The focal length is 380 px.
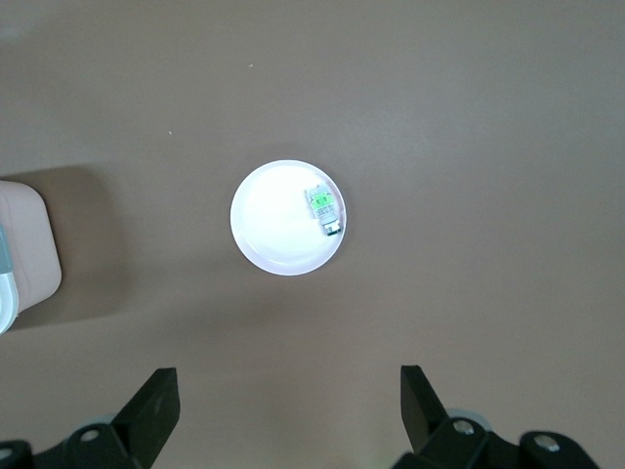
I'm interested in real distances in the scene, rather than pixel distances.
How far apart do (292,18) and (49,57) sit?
390 millimetres

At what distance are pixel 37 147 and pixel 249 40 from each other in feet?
1.267

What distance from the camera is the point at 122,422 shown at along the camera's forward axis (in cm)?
11.3

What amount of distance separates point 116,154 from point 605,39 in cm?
78.8

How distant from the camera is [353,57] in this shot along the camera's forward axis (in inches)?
23.06

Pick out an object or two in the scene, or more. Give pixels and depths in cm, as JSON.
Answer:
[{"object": "pink plate", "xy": [268, 220], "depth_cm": 61.8}, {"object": "green-marked component", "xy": [324, 208], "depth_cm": 58.6}, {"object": "box", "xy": [24, 250], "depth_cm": 54.0}]

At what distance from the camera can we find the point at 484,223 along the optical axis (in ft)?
2.018

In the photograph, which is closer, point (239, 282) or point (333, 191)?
point (333, 191)

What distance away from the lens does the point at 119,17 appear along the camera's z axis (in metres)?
0.583

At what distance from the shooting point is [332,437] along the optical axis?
667mm

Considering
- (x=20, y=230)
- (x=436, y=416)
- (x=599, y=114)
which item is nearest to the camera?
(x=436, y=416)

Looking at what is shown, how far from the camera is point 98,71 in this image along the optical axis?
595mm

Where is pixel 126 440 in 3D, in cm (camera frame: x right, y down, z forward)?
(-5.6, 6.1, 11.1)

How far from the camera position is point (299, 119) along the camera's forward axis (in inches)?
23.60

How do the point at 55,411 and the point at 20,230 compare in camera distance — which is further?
the point at 55,411

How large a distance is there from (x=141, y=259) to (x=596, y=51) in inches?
31.38

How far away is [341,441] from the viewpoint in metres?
0.668

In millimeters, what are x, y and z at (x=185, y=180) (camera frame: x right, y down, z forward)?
(-211, -91, 614)
